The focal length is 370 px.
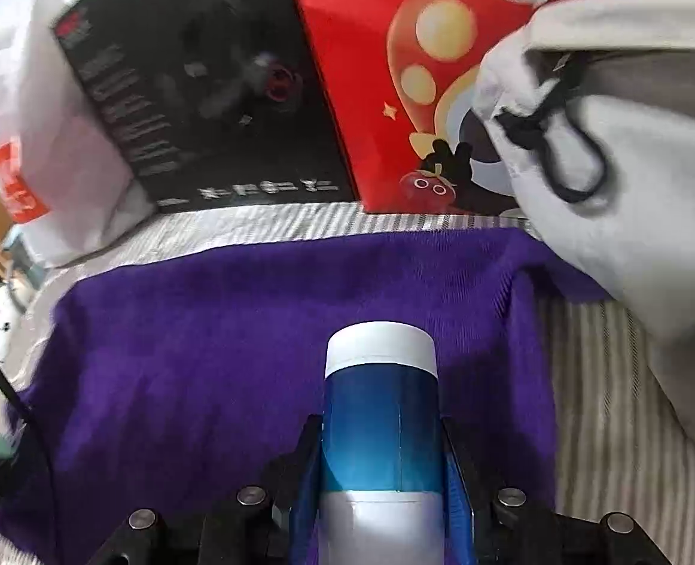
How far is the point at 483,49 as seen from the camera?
0.421 ft

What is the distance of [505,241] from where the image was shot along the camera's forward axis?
5.97 inches

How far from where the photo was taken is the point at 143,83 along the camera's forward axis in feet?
0.69

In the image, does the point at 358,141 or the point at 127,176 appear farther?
the point at 127,176

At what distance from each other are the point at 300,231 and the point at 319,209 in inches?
0.92

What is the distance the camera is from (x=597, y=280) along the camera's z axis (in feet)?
0.32

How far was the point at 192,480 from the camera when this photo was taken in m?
0.16

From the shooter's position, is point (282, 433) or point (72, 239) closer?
point (282, 433)

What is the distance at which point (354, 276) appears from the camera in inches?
7.23

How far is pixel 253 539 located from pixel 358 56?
0.634 feet

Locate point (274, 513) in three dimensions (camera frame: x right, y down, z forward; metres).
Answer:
(-0.018, 0.050, 0.069)

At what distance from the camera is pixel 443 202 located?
20.9 centimetres

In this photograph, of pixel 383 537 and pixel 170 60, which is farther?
pixel 170 60

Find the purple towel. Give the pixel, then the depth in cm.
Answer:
(231, 357), 19.6 cm

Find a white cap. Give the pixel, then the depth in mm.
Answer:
(381, 345), 103 mm

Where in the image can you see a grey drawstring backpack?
[691,212]

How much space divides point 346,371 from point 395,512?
4.2 cm

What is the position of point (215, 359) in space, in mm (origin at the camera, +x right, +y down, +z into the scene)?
(-77, 42, 199)

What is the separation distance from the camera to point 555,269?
142 mm

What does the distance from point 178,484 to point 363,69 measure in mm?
230
